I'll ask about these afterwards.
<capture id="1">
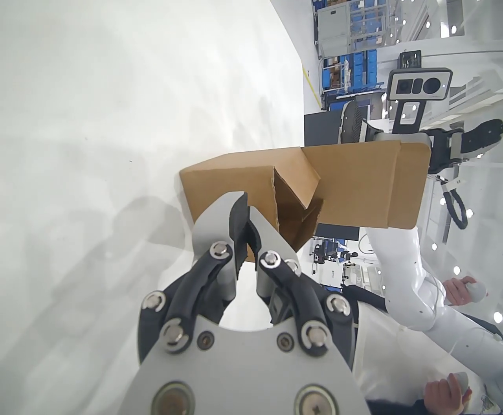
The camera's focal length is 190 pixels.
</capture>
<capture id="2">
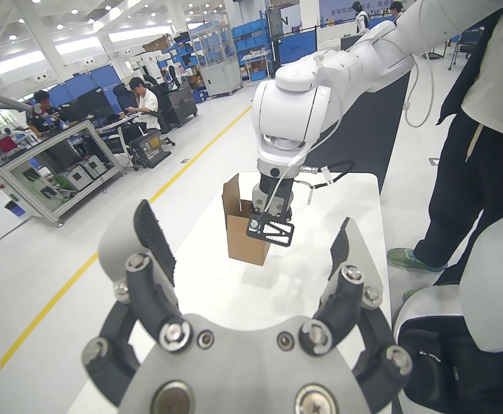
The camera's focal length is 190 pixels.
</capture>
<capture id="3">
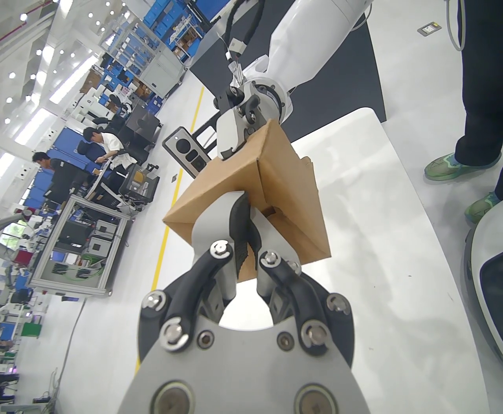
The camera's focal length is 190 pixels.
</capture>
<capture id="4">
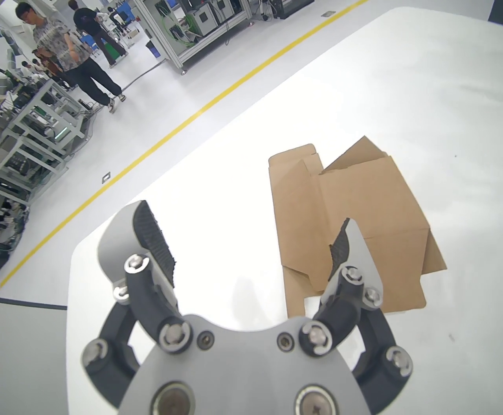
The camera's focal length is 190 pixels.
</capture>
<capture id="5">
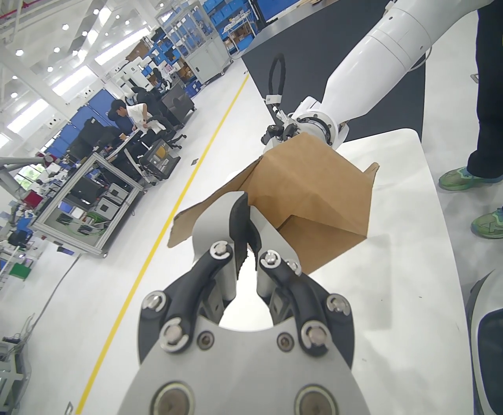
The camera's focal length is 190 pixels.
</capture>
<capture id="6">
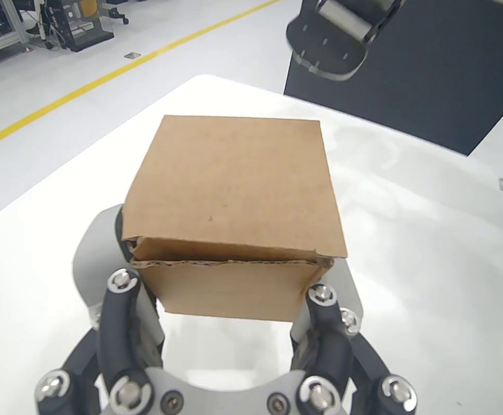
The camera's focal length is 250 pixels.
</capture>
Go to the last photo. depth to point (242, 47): 2.521 m
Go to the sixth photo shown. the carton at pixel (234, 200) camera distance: 0.098 m
